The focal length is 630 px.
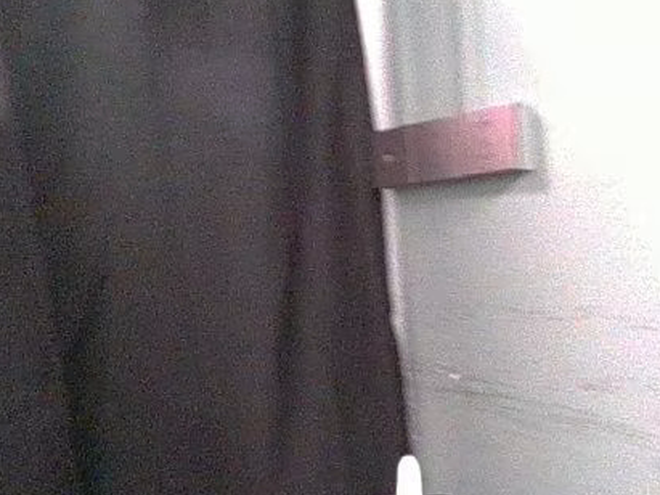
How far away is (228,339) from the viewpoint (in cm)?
96.2

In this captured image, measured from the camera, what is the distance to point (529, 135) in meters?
0.808

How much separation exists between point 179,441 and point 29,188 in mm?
413

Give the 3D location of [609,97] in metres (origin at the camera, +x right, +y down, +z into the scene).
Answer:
(0.332, -0.178, 0.738)

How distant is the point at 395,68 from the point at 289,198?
0.852 feet

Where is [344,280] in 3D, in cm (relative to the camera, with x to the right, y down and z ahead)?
(2.4, 5.2, 99.9)

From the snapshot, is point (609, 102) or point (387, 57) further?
point (387, 57)

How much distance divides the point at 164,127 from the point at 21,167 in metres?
0.190

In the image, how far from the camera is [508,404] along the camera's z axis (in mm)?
879

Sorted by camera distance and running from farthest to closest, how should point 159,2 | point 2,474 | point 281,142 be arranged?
point 281,142
point 159,2
point 2,474

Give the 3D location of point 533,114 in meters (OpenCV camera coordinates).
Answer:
(0.264, -0.171, 0.811)

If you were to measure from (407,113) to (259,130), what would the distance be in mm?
226

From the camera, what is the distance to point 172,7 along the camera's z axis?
2.954 feet

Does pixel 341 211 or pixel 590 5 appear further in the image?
pixel 341 211

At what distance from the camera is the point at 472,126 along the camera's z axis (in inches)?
33.05

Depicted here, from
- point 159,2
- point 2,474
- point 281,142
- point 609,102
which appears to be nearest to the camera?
point 609,102

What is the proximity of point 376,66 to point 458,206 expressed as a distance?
26.1cm

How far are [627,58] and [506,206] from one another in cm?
23.6

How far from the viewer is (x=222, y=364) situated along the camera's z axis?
3.152 ft

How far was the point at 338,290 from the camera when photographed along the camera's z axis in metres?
1.000

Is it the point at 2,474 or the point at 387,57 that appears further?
the point at 387,57

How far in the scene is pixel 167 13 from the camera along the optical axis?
0.897 metres

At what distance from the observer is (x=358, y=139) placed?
993 mm
